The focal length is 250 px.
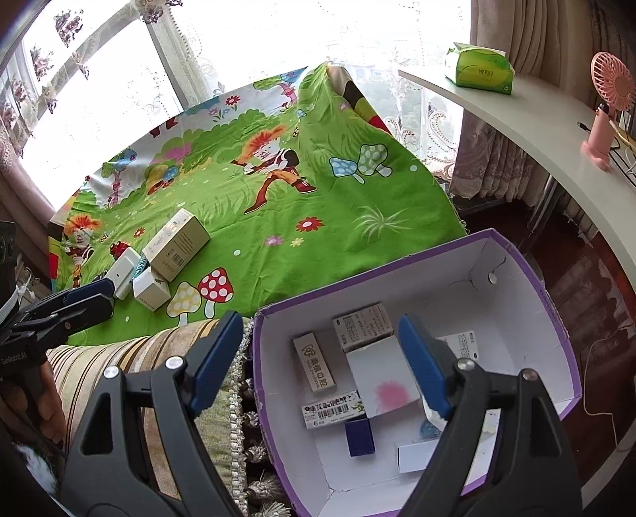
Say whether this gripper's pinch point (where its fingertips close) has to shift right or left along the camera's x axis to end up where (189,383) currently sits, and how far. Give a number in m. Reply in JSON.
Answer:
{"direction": "left", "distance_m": 0.046}

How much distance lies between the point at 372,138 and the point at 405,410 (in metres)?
0.371

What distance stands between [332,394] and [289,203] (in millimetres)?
273

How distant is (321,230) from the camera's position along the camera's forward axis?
0.309m

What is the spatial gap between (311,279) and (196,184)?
0.385 m

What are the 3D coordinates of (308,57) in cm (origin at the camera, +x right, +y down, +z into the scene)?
(-3.8, -53.4, 53.5)

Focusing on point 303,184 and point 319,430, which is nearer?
point 319,430

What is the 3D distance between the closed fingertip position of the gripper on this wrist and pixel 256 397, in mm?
133

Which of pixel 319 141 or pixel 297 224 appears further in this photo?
pixel 319 141

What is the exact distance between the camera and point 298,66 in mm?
557

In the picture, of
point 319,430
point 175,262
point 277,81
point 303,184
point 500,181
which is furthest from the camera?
point 500,181

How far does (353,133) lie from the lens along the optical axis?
0.356 metres

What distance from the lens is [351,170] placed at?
348mm

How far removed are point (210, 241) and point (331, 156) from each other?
0.745ft

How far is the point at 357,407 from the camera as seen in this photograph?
23.9 centimetres

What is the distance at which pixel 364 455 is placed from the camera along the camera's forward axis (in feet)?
0.700

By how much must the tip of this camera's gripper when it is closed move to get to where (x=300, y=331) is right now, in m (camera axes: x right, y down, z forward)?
(-0.030, 0.076, 0.186)

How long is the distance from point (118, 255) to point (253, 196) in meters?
0.307

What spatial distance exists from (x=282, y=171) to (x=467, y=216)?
0.913 m

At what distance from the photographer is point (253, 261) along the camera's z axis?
30.4 centimetres

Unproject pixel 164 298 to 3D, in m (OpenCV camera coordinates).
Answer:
(-0.222, 0.072, 0.289)

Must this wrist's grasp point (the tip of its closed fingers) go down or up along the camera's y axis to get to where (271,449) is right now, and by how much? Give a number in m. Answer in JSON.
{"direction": "down", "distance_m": 0.139}

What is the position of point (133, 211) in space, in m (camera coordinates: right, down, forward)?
(-0.502, -0.094, 0.506)

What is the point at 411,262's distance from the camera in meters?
0.253

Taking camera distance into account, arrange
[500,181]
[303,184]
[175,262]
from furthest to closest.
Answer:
[500,181] > [303,184] > [175,262]

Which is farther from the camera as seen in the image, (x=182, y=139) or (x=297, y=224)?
(x=182, y=139)

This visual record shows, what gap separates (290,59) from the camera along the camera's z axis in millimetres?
539
